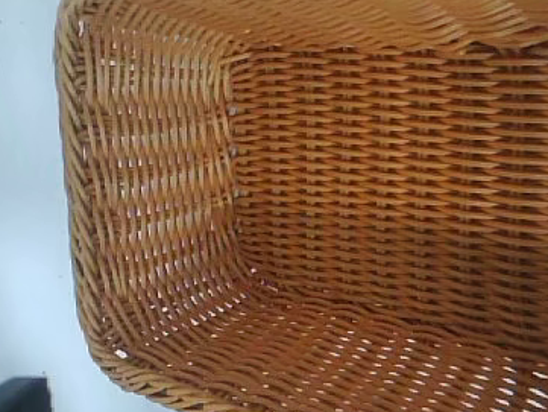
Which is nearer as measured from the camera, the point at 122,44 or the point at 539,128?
the point at 539,128

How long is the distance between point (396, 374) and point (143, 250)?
146mm

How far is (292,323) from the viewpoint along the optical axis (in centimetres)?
36.8

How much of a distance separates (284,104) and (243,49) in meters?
0.035

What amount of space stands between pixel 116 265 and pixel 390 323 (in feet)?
0.447

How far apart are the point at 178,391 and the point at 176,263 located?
8.0 centimetres

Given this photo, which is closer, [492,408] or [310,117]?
[492,408]

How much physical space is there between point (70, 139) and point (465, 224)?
0.183 metres

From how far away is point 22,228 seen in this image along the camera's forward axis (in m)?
0.600

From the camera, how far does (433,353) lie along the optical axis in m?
0.318

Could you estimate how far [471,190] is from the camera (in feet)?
1.010

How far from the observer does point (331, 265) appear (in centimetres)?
36.7

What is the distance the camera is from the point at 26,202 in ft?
1.931

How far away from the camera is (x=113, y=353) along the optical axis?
0.373m

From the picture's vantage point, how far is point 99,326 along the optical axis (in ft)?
1.236

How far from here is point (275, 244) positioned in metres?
0.391

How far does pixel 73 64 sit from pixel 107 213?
69 millimetres

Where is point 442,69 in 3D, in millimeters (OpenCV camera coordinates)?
(69, -55, 309)

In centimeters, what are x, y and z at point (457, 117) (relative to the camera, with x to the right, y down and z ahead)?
(7.5, -3.6, 30.9)

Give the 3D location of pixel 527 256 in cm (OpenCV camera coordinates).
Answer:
(10.0, 2.0, 29.4)
